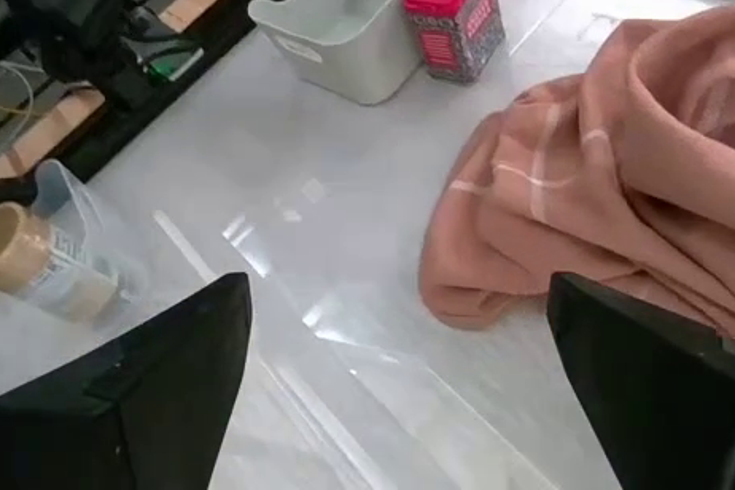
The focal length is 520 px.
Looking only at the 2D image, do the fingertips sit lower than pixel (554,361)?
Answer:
no
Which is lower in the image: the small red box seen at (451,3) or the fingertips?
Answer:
the fingertips
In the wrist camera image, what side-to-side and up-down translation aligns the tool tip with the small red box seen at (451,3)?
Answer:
2.2 inches right, then 2.4 inches up
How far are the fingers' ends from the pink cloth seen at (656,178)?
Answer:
7.0 inches
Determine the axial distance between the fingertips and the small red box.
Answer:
11.7 inches
